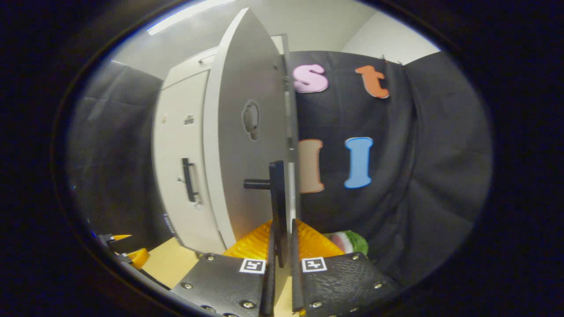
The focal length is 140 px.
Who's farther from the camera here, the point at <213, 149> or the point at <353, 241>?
The point at <353, 241>.

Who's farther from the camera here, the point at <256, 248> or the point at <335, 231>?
The point at <335, 231>.

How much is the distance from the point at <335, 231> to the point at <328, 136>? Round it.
0.56 m.

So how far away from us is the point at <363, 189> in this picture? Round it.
0.56 m.

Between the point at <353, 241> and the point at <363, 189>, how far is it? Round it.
0.27 m.

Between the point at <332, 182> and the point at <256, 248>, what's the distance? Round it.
0.58 m.

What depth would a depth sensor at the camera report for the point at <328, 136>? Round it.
0.58 m.

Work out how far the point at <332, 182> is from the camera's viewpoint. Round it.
0.61 m.

